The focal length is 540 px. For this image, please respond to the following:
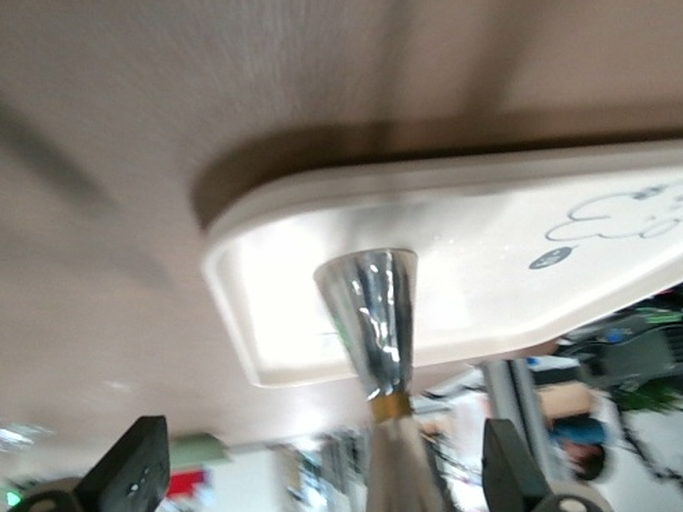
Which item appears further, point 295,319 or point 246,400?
point 246,400

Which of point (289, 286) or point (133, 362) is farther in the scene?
point (133, 362)

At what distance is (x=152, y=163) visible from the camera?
12.0cm

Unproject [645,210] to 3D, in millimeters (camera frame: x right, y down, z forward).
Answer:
(113, -17, 194)

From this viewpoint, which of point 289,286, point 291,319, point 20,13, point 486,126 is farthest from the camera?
point 291,319

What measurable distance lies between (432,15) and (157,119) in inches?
2.19

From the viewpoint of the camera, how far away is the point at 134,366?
324 mm

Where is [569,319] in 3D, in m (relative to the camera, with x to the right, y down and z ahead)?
(0.156, 0.043, 0.361)

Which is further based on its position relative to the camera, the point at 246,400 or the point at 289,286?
the point at 246,400

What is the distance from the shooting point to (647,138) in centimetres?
14.4

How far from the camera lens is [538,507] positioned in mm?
106

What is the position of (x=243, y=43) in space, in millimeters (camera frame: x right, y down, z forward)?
(-16, -36, 89)

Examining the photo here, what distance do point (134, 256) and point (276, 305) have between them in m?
0.079

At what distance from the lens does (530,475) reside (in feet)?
0.385

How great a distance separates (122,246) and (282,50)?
9.3 cm

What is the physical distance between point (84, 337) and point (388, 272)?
149 mm

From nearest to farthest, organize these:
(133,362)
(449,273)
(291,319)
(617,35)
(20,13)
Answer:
(20,13), (617,35), (449,273), (291,319), (133,362)

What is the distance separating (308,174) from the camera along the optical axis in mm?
126

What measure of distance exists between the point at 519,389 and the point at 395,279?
382 millimetres

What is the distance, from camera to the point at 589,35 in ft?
0.326

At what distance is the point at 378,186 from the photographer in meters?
0.125

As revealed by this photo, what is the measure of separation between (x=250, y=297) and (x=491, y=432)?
4.37 inches

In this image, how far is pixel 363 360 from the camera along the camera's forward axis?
0.193 meters
